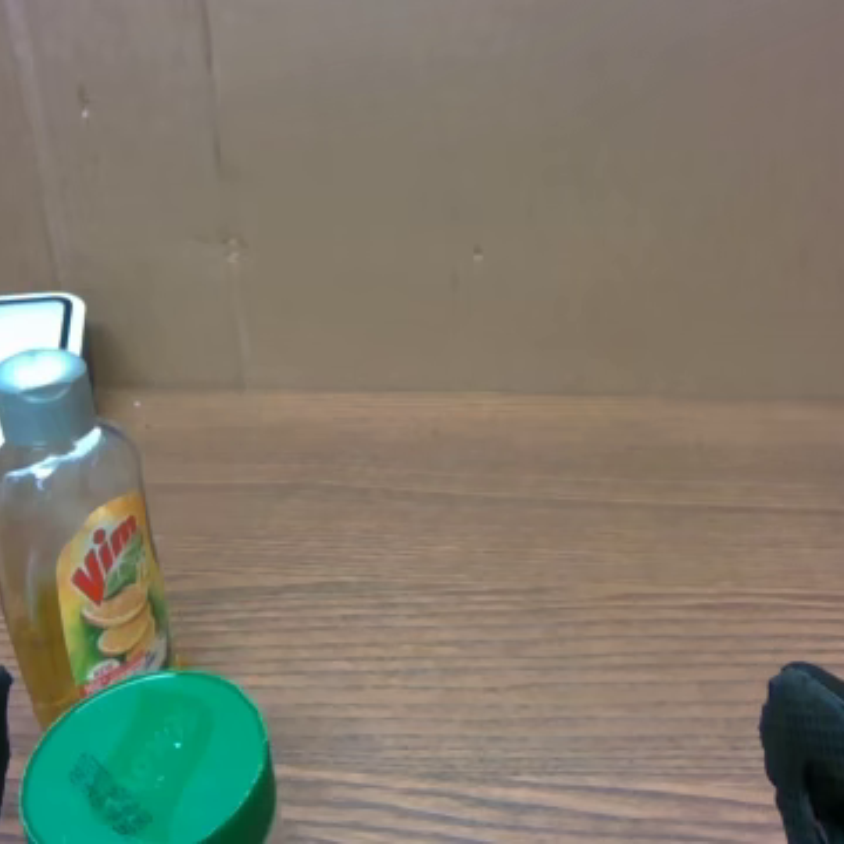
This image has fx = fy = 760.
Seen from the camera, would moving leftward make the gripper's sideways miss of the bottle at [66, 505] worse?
no

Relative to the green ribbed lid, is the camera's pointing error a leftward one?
no

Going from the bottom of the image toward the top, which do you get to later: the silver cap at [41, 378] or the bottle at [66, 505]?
the silver cap

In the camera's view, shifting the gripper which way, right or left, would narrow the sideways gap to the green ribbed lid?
left

